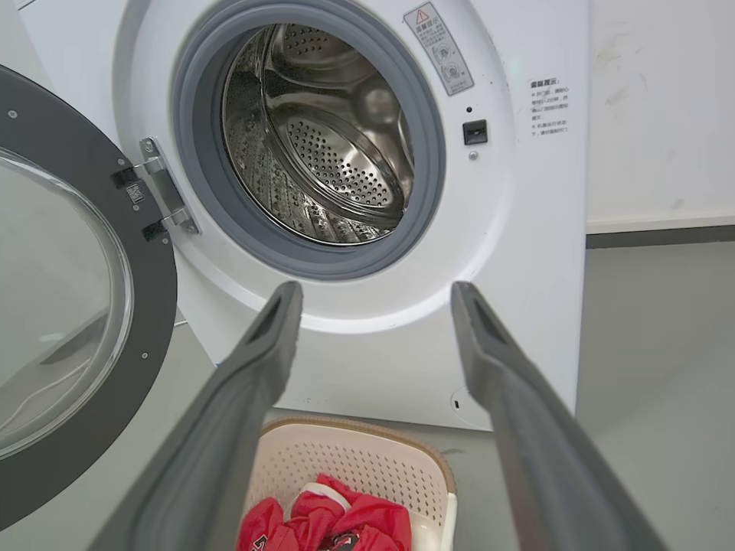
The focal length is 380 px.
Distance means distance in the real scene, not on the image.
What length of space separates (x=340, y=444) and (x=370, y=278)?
0.247 meters

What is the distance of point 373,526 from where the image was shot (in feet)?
1.611

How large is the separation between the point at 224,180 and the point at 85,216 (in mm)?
176

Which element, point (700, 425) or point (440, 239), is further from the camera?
point (700, 425)

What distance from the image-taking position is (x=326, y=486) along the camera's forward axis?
0.564 meters

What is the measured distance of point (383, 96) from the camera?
740mm

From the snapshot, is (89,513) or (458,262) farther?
(89,513)

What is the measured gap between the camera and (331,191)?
33.86 inches

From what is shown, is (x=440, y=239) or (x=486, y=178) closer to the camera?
(x=486, y=178)

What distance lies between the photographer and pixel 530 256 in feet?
1.342

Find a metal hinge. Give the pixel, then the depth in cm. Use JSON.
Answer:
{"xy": [165, 192], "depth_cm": 52.4}

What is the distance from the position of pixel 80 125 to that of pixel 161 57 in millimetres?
123

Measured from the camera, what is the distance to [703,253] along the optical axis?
2.825 ft

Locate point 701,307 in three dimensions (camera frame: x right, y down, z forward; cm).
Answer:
(66.7, 6.4, 73.5)

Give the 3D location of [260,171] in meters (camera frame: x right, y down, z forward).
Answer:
(-0.225, -0.220, 0.795)

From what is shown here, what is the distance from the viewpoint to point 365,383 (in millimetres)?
619

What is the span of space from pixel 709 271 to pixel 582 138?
748 millimetres

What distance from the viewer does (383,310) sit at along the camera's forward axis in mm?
535
